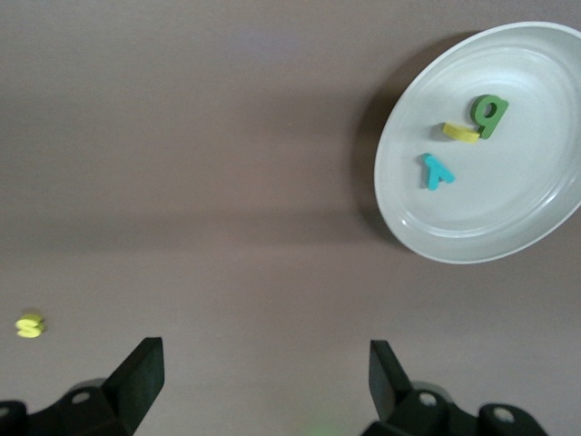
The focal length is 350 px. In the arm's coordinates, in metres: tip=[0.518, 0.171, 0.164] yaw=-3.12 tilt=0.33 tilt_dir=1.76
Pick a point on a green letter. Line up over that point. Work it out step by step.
Green letter: at (489, 115)
Going straight down, the gripper lands at: (266, 205)
Offset right in the picture ≈ 0.184 m
Offset up in the picture ≈ 0.077 m
Picture right, in the arm's axes = (cos(yaw), sin(yaw)) = (cos(-3.12), sin(-3.12)) = (-1.000, -0.022)
Picture up, in the arm's axes = (-sin(yaw), cos(yaw)) = (0.022, -1.000)
Move = offset right * picture right + offset up * picture up = 0.184 * (-1.000, -0.022) + 0.077 * (0.022, -1.000) = (-0.182, -0.081) m
Target = tip + move = (0.518, 0.171) + (-0.182, -0.081) = (0.336, 0.090) m
Distance to move = sqrt((-0.182)^2 + (-0.081)^2) = 0.199 m
Lined up already (within 0.02 m)? 0.199 >= 0.02, so no
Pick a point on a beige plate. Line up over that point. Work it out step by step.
Beige plate: at (507, 200)
Going straight down, the gripper lands at: (266, 205)
Offset right in the picture ≈ 0.224 m
Offset up in the picture ≈ -0.002 m
Picture right, in the arm's axes = (cos(yaw), sin(yaw)) = (cos(-3.12), sin(-3.12)) = (-1.000, -0.022)
Picture up, in the arm's axes = (-sin(yaw), cos(yaw)) = (0.022, -1.000)
Move = offset right * picture right + offset up * picture up = 0.224 * (-1.000, -0.022) + (-0.002) * (0.022, -1.000) = (-0.224, -0.003) m
Target = tip + move = (0.518, 0.171) + (-0.224, -0.003) = (0.294, 0.168) m
Distance to move = sqrt((-0.224)^2 + (-0.003)^2) = 0.224 m
Lined up already (within 0.02 m)? 0.224 >= 0.02, so no
